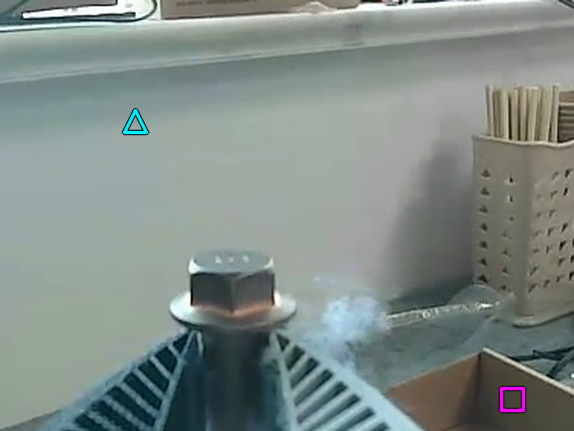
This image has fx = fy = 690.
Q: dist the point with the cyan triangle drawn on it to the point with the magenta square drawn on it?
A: About 31.3 centimeters.
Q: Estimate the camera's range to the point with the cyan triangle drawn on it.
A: Approximately 48.8 centimeters.
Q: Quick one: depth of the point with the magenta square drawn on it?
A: Maybe 44.2 centimeters.
